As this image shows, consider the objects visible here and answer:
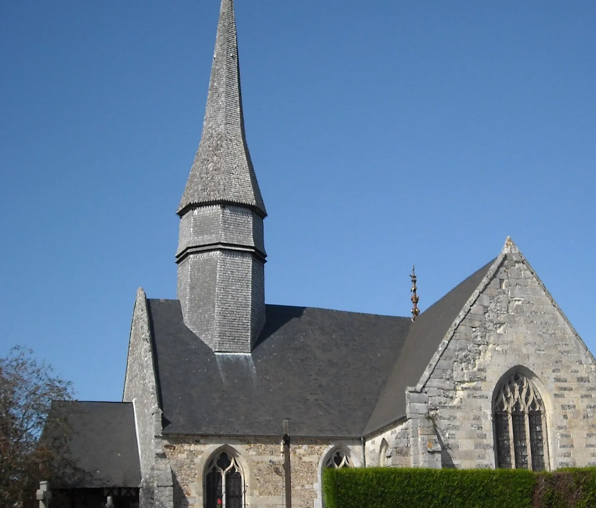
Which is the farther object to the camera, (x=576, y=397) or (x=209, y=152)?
(x=209, y=152)

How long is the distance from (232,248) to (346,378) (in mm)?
5171

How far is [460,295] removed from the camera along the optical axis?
23670 mm

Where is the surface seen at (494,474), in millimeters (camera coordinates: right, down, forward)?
(4267, 4781, 18268)

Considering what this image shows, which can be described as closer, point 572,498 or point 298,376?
point 572,498

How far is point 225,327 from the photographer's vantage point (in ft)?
81.8

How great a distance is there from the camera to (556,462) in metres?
21.2

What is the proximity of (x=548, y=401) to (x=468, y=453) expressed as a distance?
2718mm

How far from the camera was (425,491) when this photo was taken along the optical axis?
17383 millimetres

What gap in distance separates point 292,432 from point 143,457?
3.99 metres

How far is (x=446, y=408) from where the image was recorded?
67.7 feet

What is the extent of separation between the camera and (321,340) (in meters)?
26.5

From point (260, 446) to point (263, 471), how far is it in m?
0.65

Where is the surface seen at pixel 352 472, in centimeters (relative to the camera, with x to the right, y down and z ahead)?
(110, 438, 1695)

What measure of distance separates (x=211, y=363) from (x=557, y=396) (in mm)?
9492

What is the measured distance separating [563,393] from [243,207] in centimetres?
1091

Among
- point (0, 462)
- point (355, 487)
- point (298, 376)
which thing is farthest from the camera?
point (298, 376)

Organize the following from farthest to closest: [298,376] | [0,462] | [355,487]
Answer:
1. [298,376]
2. [0,462]
3. [355,487]

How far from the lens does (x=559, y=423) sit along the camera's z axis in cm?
2146

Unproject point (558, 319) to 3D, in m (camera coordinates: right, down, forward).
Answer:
(6.86, 1.72, 22.24)

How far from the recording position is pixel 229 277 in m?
25.3

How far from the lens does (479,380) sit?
21.1 metres

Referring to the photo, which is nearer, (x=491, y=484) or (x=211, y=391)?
(x=491, y=484)
